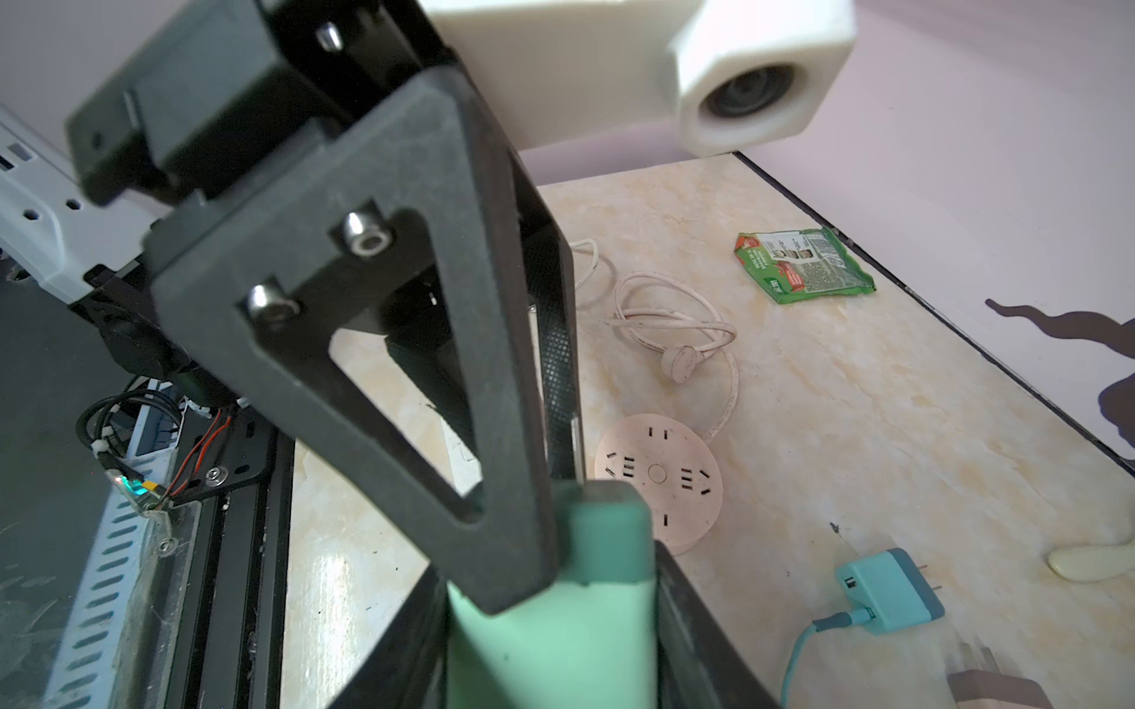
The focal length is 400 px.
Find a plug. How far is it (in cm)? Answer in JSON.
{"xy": [884, 584], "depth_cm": 27.4}
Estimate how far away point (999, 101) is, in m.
0.419
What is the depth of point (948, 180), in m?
0.473
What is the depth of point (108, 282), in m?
0.246
